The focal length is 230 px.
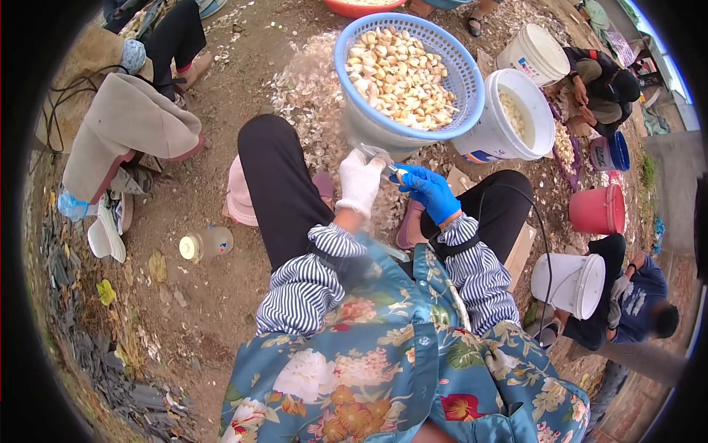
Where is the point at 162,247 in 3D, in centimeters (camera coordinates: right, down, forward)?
(-86.6, 8.2, 67.0)

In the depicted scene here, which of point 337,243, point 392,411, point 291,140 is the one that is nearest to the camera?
point 392,411

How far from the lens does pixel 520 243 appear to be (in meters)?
0.919

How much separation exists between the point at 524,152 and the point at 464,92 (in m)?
0.264

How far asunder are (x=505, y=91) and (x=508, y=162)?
37.7cm

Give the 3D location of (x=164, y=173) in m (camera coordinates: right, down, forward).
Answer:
(-0.742, -0.201, 0.566)

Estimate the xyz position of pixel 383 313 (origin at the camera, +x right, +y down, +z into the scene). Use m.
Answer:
(0.025, 0.124, 0.315)

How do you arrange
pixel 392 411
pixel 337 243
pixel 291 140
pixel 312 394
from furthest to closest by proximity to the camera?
pixel 291 140 → pixel 337 243 → pixel 312 394 → pixel 392 411

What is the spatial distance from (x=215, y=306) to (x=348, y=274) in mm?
719

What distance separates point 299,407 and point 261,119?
408 mm

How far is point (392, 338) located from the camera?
0.793ft

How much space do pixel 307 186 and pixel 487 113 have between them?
0.549 m

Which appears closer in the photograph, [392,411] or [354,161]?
[392,411]

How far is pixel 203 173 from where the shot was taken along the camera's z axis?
27.79 inches

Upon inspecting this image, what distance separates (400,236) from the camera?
30.70 inches

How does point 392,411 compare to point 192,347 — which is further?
point 192,347

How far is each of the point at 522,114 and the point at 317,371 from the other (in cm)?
97.9

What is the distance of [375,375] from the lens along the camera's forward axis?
0.187m

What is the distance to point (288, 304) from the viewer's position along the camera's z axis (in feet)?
1.020

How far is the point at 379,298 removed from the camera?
1.086 feet

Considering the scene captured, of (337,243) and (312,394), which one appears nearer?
(312,394)

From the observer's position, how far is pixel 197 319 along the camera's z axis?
701 mm

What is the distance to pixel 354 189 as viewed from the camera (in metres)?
0.357
